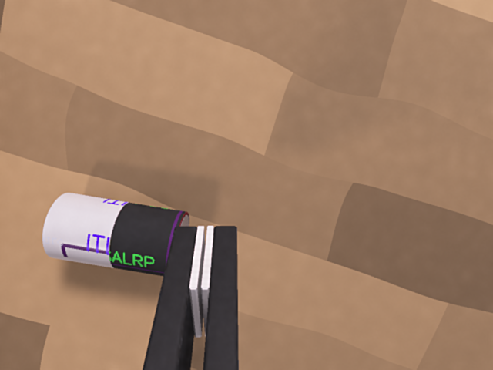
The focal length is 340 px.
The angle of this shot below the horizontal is 81°.
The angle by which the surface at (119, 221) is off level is 41°.
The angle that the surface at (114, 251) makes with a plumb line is 81°.
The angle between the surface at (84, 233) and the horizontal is 12°.
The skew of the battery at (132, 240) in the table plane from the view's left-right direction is 9°.
